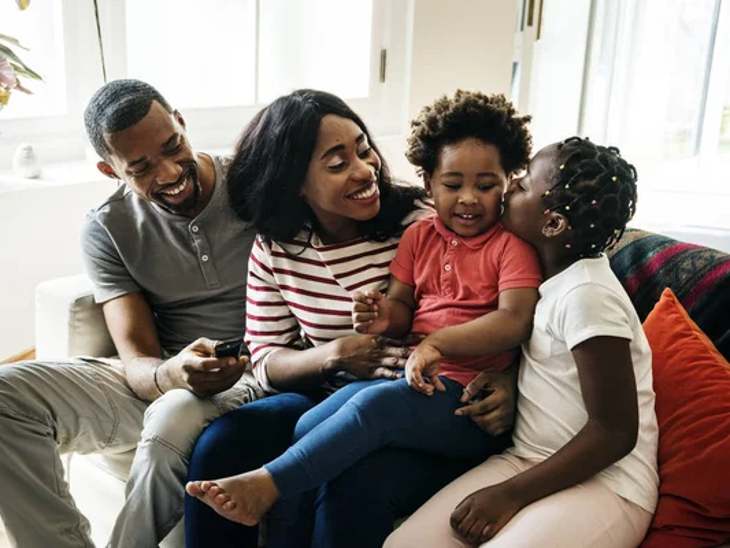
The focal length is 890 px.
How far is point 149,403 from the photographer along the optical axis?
5.91 feet

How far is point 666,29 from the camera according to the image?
4.07 m

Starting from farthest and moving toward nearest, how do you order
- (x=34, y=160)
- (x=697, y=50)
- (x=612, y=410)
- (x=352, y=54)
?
(x=697, y=50), (x=352, y=54), (x=34, y=160), (x=612, y=410)

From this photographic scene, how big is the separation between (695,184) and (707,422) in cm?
303

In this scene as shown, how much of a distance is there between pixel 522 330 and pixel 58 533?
92 cm

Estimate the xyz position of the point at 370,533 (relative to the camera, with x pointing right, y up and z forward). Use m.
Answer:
(0.01, -0.41, 1.41)

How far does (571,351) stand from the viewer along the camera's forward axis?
1.36 metres

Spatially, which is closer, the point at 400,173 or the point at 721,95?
the point at 400,173

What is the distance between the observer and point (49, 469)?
5.35 ft

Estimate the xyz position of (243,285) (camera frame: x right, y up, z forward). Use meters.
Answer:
(-0.26, -0.02, 1.89)

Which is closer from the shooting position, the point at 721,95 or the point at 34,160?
the point at 34,160

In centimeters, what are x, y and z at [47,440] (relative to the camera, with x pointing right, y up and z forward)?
(-59, -31, 164)

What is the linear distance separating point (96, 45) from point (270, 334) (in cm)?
137

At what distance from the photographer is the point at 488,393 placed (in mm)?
1475

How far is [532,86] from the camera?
3959 mm

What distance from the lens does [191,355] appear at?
1628 mm

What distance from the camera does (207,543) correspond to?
1.53 metres

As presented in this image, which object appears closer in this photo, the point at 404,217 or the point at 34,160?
the point at 404,217

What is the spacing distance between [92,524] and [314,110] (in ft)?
3.37

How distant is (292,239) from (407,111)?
5.17 feet

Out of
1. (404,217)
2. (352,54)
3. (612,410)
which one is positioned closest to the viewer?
(612,410)

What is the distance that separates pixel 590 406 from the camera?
132cm

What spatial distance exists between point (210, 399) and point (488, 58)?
6.64 ft
